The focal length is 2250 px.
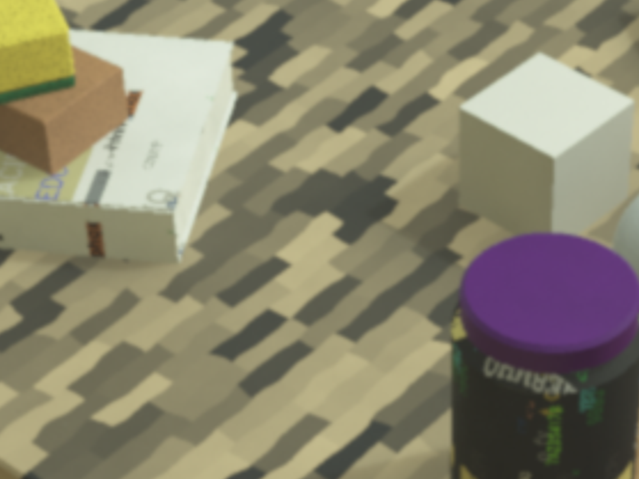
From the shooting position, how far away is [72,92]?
3.487 feet

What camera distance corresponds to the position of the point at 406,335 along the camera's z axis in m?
1.020

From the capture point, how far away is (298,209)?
1.092 m

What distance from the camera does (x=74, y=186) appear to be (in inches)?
41.74

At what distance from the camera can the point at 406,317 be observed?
40.54 inches

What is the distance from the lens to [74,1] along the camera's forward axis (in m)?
1.238

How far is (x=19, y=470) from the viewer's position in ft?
3.159

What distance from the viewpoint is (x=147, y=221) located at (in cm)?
105.0

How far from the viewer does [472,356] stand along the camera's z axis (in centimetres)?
86.5
